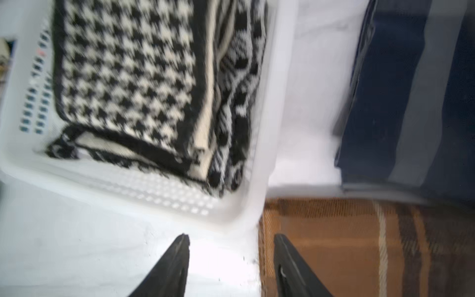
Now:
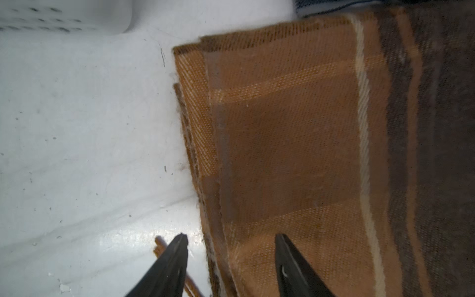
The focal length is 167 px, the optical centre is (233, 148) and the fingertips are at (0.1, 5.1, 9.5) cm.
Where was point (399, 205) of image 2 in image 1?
out of view
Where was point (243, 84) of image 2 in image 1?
[299, 238]
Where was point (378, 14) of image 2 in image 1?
[399, 211]
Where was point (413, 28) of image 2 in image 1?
[425, 229]
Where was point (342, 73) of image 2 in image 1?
[367, 246]
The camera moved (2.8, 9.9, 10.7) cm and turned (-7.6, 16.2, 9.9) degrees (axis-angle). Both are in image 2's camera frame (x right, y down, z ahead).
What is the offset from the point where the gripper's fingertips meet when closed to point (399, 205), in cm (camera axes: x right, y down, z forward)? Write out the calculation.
Match in image 1: out of view, so can't triangulate
Depth ≈ 13.6 cm
Right of the camera ≈ 13.6 cm
Down from the camera ≈ 4.4 cm
From the fingertips = (right, down, depth) - fingertips = (13.6, 4.4, 13.6) - (0.1, 5.1, 9.5) = (13.5, -0.7, 4.1) cm
Between the fingers? no
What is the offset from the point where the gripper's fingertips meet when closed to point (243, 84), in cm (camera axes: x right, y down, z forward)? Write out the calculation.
Match in image 1: (299, 238)
Lens distortion: small, but non-square pixels can throw off triangulation
Depth ≈ 12.8 cm
Right of the camera ≈ 0.8 cm
Down from the camera ≈ -4.6 cm
From the fingertips = (right, down, depth) - fingertips = (0.8, -4.6, 12.8) - (0.1, 5.1, 9.5) = (0.7, -9.7, 3.3) cm
Between the fingers? no
